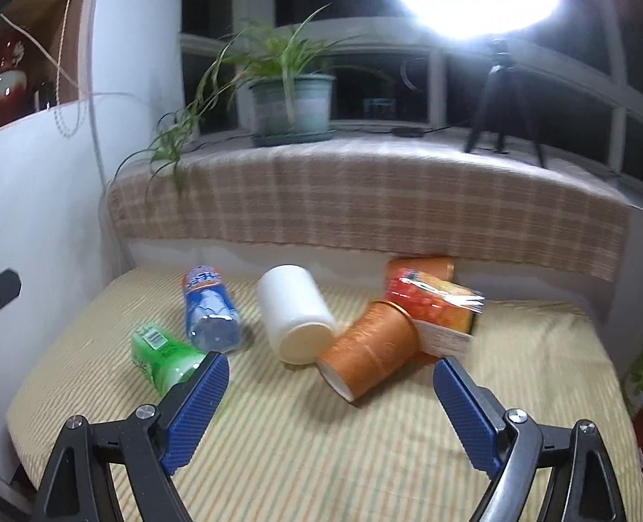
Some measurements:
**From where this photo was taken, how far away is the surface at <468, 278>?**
0.357 m.

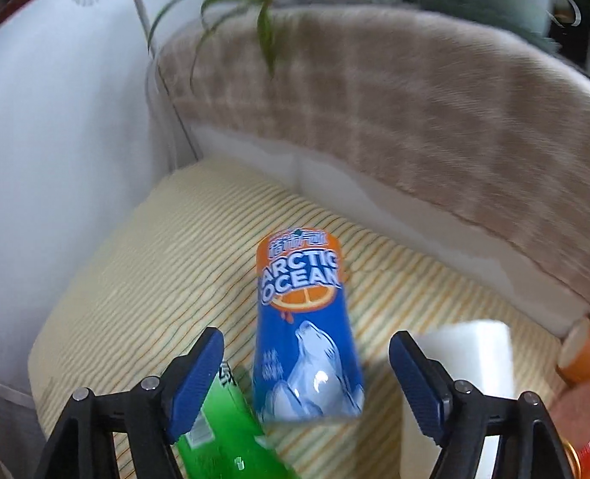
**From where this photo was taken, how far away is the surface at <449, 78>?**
0.109 m.

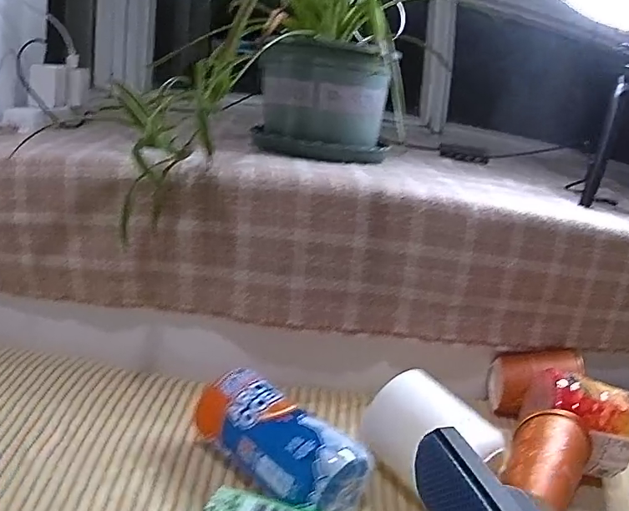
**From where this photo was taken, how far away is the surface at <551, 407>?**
0.369 m.

